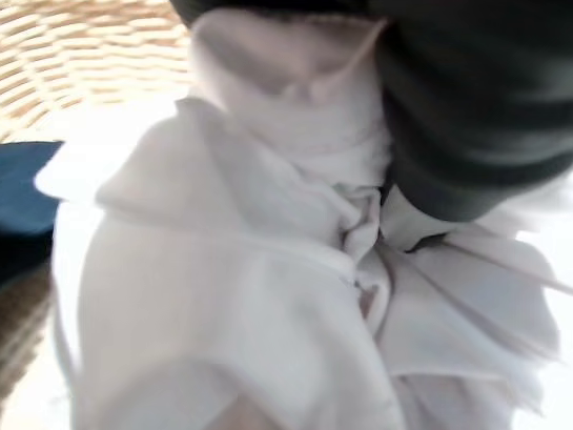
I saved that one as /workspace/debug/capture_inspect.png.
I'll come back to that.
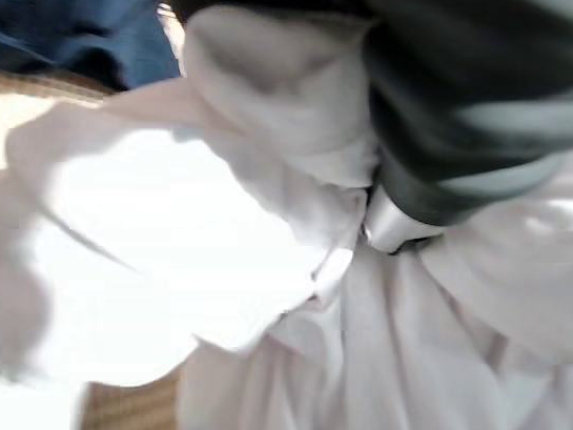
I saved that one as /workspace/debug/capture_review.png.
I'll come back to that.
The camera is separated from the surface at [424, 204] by 75 millimeters.
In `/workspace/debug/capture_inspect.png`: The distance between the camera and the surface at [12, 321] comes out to 167 millimeters.
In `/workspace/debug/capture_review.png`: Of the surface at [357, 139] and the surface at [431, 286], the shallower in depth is the surface at [357, 139].
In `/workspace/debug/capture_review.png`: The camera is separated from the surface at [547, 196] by 73 millimeters.
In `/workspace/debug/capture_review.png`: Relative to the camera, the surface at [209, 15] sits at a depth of 73 millimeters.
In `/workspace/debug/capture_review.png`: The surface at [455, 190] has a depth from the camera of 71 millimeters.
